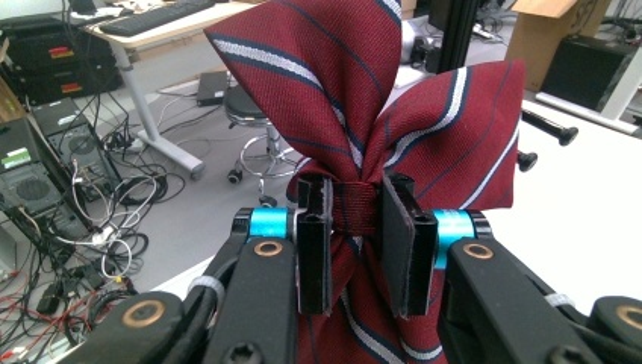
Q: camera to the point at <196, 152> distance pls
A: Approximately 1.69 m
Q: What distance is there between the point at <610, 199> and the point at <243, 179>?
A: Approximately 1.31 m
Q: When you look at this picture and think about how far things are from the camera, which would you say is nearer, the point at <171, 112> or the point at <135, 47>?
A: The point at <135, 47>
Q: Checking: how far is the point at <171, 112> from the point at <135, 47>?
A: Approximately 1.06 m
